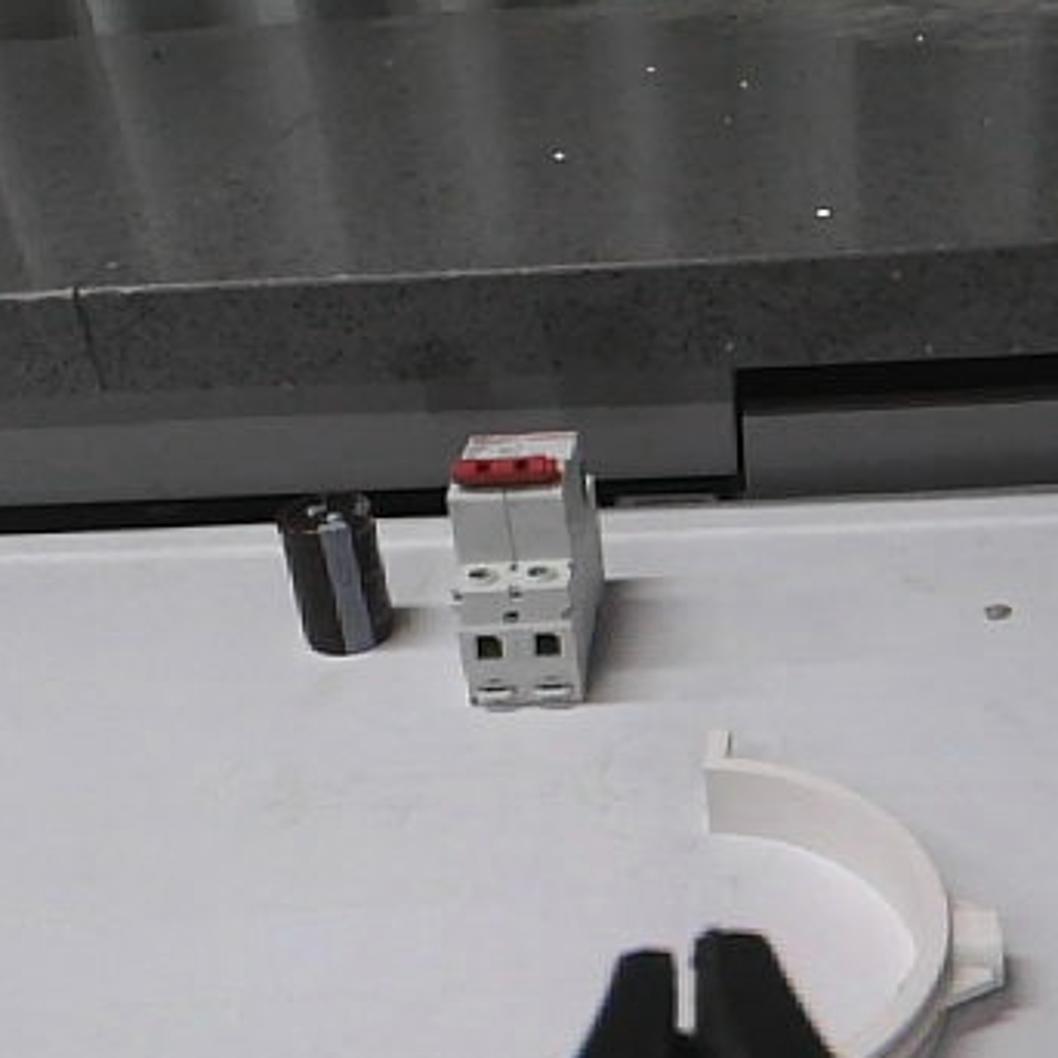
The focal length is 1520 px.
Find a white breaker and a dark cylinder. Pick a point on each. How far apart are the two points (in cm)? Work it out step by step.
White breaker: pixel (519, 495), depth ≈ 44.6 cm
Dark cylinder: pixel (328, 529), depth ≈ 48.2 cm
Gap across the image ≈ 6.5 cm
Depth gap = 48.2 - 44.6 = 3.6 cm
Straight-line distance = sqrt(gap across the image^2 + depth gap^2) = sqrt(6.5^2 + 3.6^2) = 7.4 cm
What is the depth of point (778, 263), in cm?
52.1
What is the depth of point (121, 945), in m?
0.387
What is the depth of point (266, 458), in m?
0.585
